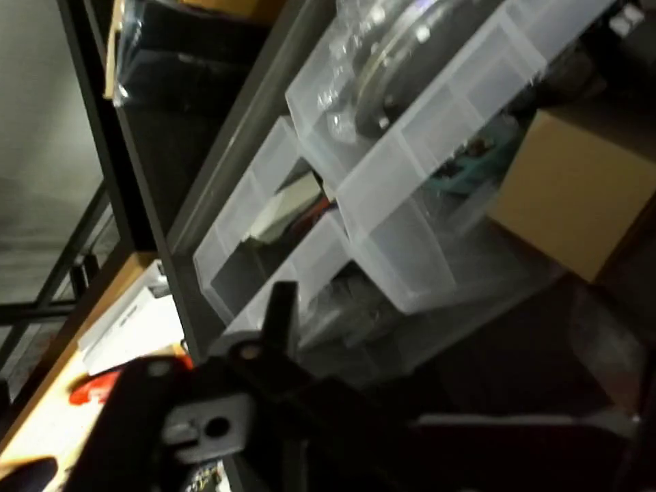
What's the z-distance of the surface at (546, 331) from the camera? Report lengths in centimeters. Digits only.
60.5

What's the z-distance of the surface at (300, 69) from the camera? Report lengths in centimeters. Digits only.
45.3

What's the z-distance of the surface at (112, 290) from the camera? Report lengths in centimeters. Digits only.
98.6

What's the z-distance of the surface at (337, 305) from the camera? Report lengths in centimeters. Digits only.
54.8

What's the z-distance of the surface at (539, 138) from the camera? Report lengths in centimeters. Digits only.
37.9

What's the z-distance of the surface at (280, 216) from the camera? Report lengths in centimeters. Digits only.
61.0

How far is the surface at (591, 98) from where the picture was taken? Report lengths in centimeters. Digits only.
40.8

